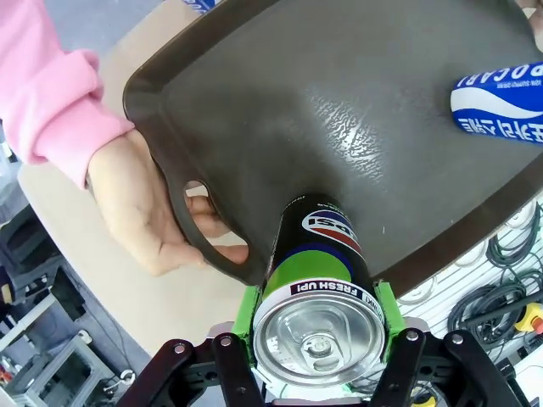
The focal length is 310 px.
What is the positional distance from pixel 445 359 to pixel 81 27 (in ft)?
5.783

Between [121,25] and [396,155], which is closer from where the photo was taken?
[396,155]

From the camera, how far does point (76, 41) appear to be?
1.178 metres

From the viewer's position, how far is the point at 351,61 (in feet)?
0.755

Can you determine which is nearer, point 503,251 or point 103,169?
point 103,169

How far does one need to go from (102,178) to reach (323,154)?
6.93 inches

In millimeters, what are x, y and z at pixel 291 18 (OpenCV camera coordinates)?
(17, -158, 223)

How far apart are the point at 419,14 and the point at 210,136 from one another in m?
0.216

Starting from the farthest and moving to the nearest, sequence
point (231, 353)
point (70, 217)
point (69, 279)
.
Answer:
point (69, 279) > point (70, 217) > point (231, 353)

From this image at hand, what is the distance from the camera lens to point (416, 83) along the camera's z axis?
22.8cm

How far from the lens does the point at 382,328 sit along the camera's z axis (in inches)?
4.12

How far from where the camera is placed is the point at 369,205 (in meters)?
0.268

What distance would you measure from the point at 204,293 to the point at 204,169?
298mm

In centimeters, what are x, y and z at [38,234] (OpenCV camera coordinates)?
(-122.2, 14.2, 129.1)

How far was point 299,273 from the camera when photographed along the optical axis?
12.2cm

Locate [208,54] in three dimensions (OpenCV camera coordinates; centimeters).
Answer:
(-5.4, -13.1, 23.9)

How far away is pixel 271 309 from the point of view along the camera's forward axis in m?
0.107

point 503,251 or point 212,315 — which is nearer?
point 212,315

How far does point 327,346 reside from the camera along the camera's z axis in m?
0.108

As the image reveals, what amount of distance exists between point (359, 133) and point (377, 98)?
3.4cm

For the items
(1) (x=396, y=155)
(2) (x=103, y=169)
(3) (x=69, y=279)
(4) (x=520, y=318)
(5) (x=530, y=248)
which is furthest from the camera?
(3) (x=69, y=279)

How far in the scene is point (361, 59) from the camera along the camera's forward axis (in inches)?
8.99

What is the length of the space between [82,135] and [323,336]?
0.196 m
